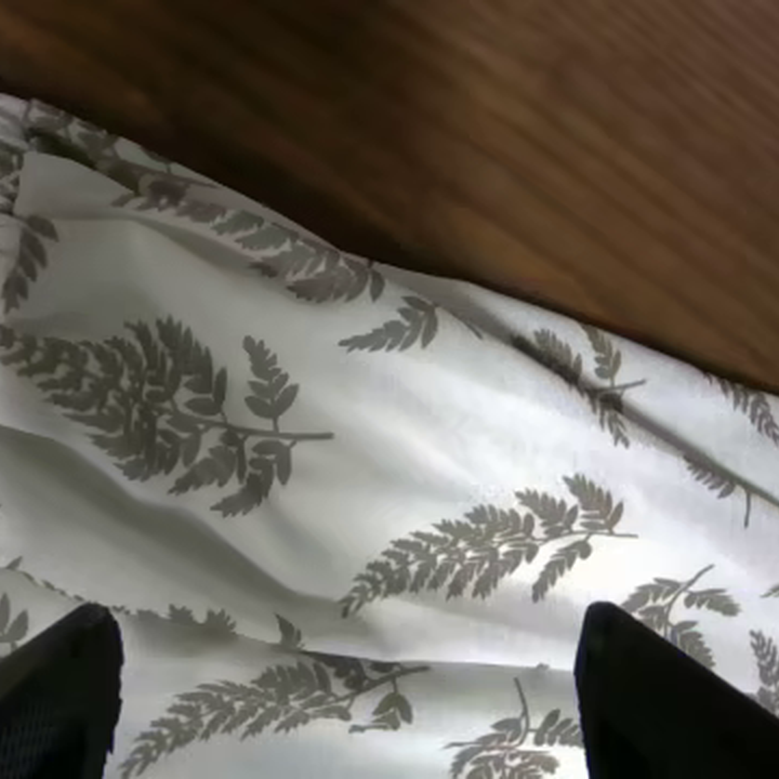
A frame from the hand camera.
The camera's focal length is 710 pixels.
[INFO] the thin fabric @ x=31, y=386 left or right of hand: Left
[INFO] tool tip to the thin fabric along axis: 9.1 cm
